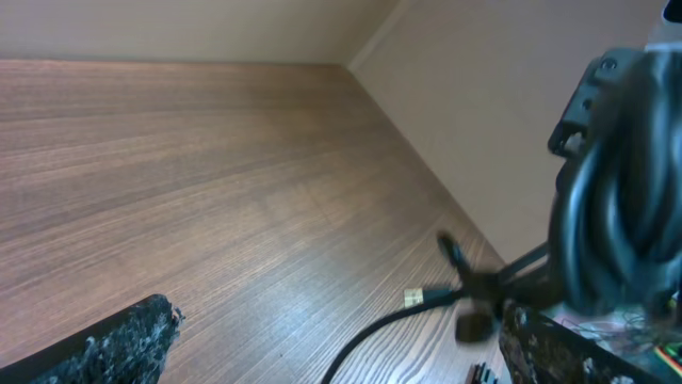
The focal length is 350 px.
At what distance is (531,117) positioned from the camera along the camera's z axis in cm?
81.7

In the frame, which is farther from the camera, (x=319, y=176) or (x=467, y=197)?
(x=467, y=197)

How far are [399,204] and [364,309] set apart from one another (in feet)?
0.96

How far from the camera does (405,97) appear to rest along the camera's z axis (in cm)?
96.1

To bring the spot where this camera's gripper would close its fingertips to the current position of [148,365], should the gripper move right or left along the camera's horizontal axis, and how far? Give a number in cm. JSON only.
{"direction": "left", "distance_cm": 4.6}

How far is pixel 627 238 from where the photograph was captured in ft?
0.31

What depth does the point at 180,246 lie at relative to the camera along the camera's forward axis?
0.41 m

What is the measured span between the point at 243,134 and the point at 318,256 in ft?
0.79

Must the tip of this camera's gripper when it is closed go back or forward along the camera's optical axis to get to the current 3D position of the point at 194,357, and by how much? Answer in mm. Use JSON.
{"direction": "forward", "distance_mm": 257}

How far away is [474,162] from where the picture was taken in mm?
908

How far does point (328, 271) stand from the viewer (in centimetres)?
52.9

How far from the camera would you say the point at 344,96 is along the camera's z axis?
896mm

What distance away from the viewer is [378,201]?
0.72 m

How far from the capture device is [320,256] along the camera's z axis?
0.54m

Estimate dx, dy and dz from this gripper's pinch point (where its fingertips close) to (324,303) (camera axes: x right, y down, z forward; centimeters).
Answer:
(-2.3, 12.3, 39.6)

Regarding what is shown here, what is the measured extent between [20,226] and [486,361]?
28.20 inches

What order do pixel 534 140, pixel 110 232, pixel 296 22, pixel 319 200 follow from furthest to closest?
pixel 534 140
pixel 296 22
pixel 319 200
pixel 110 232

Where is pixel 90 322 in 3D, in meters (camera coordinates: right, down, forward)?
(-0.233, 0.120, 0.316)

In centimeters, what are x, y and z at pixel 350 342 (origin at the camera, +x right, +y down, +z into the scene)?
(1.2, 20.8, 47.9)

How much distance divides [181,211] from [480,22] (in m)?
0.79

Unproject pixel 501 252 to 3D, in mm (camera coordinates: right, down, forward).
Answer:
(431, 160, 927)

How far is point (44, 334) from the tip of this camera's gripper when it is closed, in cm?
33.4

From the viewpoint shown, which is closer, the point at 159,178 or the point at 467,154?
the point at 159,178

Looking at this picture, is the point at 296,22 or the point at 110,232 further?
the point at 296,22

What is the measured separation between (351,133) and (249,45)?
0.934 feet

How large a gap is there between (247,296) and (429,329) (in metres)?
0.34

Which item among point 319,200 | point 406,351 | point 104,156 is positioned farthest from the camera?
point 319,200
